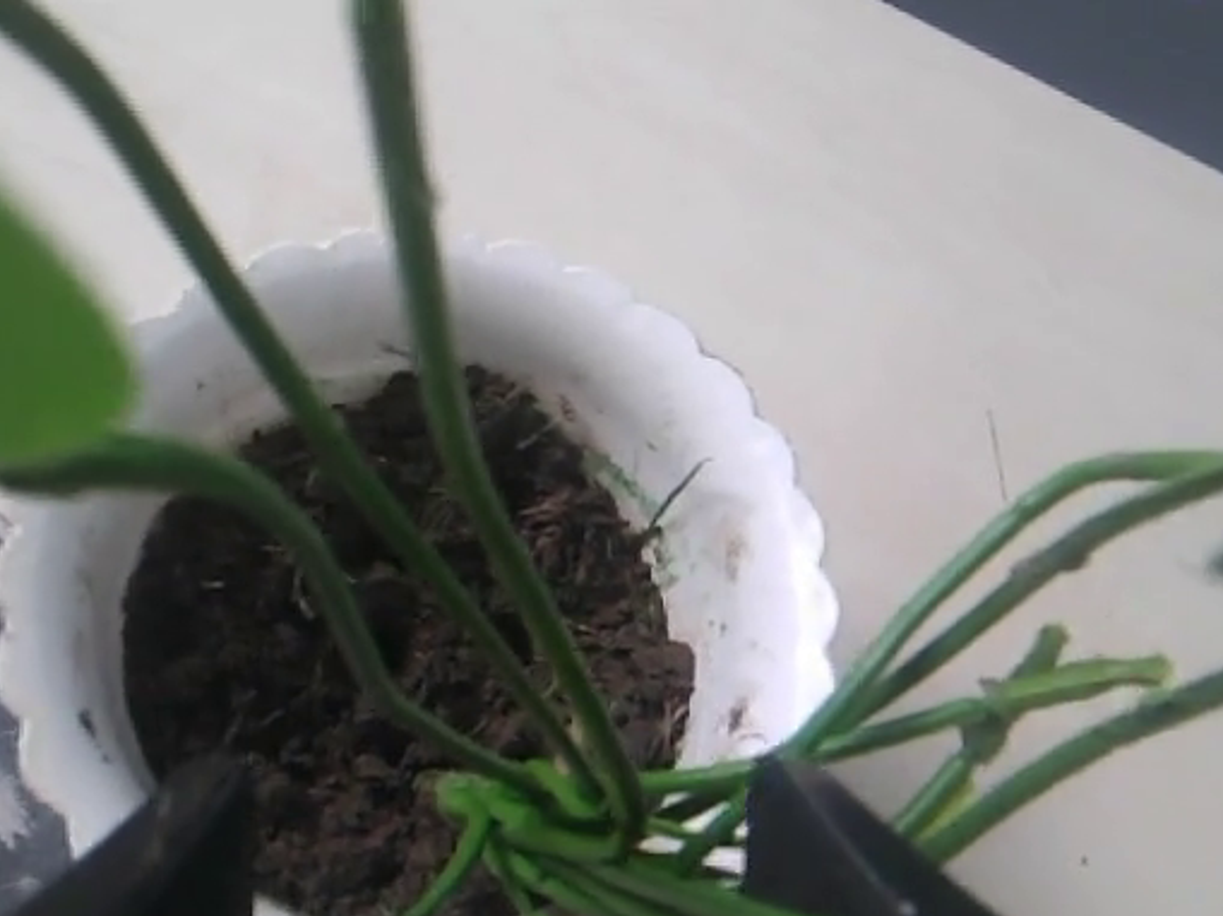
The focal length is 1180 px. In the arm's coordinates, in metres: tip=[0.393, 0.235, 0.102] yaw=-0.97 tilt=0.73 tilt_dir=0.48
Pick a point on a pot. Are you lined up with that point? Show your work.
Pot: at (613, 366)
Going straight down, the gripper lands at: (453, 884)
Error right in the picture ≈ 0.026 m
Error up in the picture ≈ 0.088 m
Picture right, in the arm's axes = (cos(yaw), sin(yaw)) = (cos(-0.97), sin(-0.97)) = (0.565, -0.825)
Picture up, in the arm's axes = (-sin(yaw), cos(yaw)) = (0.825, 0.565)
Move = error right × picture right + error up × picture up = 0.026 × (0.565, -0.825) + 0.088 × (0.825, 0.565) = (0.087, 0.028) m
Target = tip + move = (0.393, 0.235) + (0.087, 0.028) = (0.480, 0.263) m
Distance to move = √(0.087² + 0.028²) = 0.091 m
Lined up (within 0.02 m)? 0.091 ≥ 0.02, so no
